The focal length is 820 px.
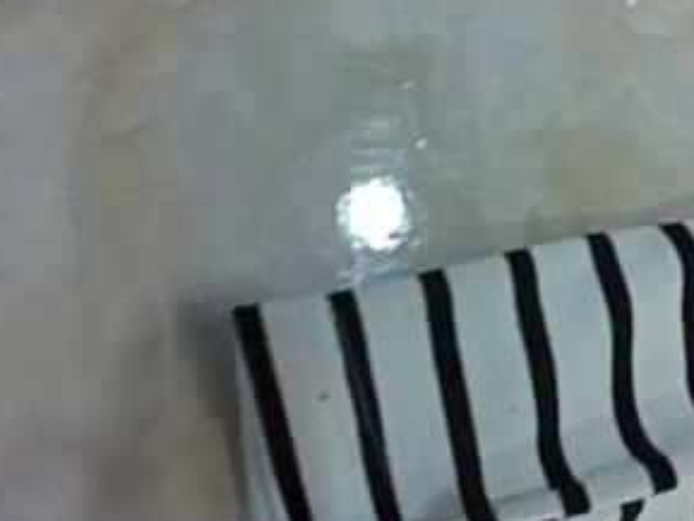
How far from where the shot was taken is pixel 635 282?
0.536 feet

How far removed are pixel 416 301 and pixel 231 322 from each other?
3.9cm

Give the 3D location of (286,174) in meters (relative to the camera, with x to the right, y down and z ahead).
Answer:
(-0.013, -0.018, 0.171)

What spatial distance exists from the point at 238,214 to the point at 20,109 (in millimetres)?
55

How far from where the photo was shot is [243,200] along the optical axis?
17.1cm

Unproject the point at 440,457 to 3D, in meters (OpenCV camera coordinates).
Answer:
(0.018, 0.040, 0.160)

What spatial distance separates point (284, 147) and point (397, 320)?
0.143 feet

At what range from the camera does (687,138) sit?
6.96 inches

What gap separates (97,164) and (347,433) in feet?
0.25

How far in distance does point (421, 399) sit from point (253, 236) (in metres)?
0.05

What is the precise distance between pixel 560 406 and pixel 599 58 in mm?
79

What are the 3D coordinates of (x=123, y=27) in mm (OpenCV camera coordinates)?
(-50, -50, 171)

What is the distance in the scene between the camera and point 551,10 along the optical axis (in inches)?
6.94

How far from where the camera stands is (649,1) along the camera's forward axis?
17.8 cm

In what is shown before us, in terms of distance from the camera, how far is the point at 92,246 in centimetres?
16.8

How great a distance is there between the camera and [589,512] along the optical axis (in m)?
0.15

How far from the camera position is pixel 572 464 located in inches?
6.34

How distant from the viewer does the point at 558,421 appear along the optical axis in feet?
0.53
